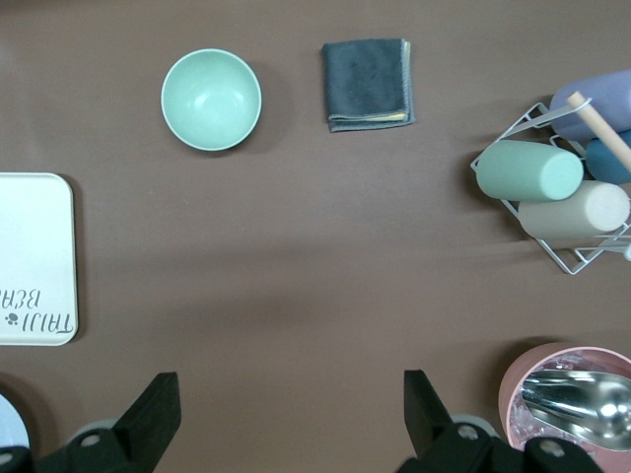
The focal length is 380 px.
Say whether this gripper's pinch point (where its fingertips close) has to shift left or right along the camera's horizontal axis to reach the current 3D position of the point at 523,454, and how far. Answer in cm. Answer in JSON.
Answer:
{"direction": "right", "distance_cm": 6.5}

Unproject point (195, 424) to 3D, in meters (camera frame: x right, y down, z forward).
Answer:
(-0.195, 0.297, 0.603)

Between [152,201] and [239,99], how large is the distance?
7.95 inches

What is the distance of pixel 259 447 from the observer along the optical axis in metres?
0.604

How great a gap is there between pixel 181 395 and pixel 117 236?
26.8 centimetres

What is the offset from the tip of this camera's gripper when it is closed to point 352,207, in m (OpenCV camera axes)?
(0.062, -0.106, 0.408)

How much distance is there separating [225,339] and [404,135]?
0.412 meters

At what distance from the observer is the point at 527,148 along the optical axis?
443 millimetres

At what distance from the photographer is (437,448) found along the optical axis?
0.099 metres

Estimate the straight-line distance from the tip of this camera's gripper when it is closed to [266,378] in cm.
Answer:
46.6

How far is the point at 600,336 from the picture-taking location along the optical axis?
578mm

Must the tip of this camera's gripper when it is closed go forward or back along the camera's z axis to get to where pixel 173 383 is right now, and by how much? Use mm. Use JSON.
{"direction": "back", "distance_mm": 20}

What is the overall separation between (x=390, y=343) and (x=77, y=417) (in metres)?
0.515

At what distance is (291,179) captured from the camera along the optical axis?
1.870 ft

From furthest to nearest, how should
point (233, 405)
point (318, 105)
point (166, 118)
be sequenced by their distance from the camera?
point (233, 405)
point (318, 105)
point (166, 118)

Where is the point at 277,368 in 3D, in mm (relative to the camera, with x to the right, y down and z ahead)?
(-63, 203, 593)

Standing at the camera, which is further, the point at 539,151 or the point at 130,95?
the point at 130,95

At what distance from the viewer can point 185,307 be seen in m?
0.589

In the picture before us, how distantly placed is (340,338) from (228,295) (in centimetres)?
18.5

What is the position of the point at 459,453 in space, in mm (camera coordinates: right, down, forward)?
(36, 54, 95)

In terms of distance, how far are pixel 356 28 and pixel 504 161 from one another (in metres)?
0.286

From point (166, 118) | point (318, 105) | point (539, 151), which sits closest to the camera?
point (539, 151)

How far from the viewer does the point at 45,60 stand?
0.564m

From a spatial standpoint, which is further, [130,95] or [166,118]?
[130,95]

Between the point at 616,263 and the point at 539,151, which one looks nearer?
the point at 539,151

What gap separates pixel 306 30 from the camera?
0.552 m

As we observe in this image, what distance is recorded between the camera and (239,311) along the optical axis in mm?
588
